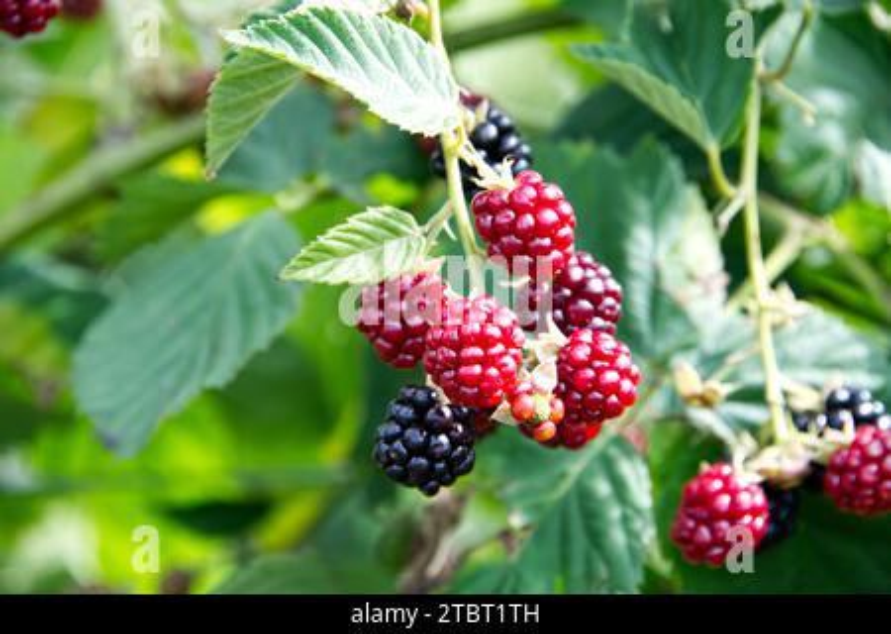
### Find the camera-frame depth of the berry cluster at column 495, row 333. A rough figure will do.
40 centimetres

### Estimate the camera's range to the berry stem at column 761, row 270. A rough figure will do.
49 centimetres

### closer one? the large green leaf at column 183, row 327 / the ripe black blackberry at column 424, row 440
the ripe black blackberry

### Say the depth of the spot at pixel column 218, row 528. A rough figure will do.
70 centimetres

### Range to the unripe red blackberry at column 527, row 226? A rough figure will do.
40 centimetres

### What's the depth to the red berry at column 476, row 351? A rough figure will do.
39 centimetres

